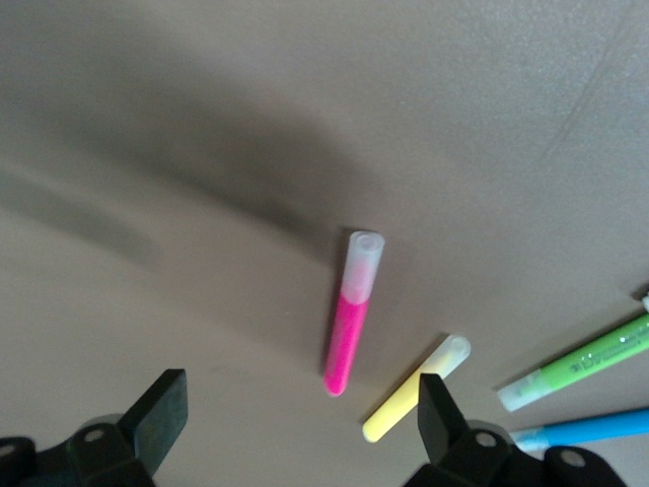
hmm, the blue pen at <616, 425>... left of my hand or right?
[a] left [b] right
b

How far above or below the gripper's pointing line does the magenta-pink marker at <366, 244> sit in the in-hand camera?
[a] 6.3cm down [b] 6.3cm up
b

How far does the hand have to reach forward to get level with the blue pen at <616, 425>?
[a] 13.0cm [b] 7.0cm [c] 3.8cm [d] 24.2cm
a

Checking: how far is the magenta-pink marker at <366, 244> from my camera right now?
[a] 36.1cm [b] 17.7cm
b

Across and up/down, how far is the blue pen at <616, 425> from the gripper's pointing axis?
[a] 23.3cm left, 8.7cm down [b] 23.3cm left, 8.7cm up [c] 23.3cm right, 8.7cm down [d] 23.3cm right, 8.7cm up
c

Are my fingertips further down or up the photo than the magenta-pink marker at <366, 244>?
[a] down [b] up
a

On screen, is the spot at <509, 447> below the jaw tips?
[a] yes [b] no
a

